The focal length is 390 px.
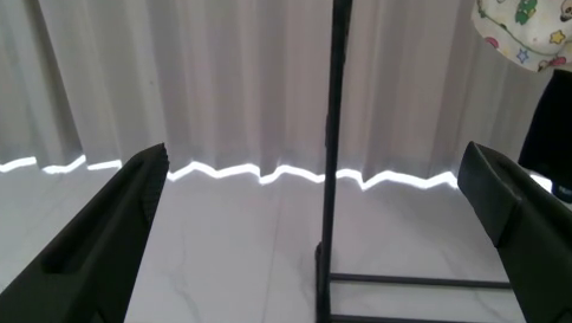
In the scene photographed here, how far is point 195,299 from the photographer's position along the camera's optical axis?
966mm

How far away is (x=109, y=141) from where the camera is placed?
1479 mm

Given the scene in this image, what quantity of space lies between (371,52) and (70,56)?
1.005 m

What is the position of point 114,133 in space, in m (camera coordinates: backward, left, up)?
(-1.455, 0.654, 0.108)

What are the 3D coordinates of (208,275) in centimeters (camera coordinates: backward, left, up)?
(-103.8, 21.0, -30.7)

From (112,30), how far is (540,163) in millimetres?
1281

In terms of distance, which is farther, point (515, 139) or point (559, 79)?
point (515, 139)

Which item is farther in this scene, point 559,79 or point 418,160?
point 418,160

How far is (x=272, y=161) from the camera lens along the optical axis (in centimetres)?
147.6

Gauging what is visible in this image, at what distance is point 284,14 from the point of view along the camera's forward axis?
47.63 inches

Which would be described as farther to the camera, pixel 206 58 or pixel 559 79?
pixel 206 58

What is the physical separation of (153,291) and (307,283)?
1.321 ft

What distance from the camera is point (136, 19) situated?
3.999 feet

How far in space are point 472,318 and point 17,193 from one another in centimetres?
145.9

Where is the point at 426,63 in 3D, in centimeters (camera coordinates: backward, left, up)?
(-125.0, -45.2, 31.7)

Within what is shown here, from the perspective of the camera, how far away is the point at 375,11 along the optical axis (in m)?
1.162

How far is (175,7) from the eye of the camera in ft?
4.000

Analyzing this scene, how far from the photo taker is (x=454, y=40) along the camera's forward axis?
120.4 centimetres

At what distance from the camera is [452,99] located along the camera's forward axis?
130.5 centimetres

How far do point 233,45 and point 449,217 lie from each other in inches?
35.61

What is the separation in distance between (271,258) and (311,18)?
29.15 inches
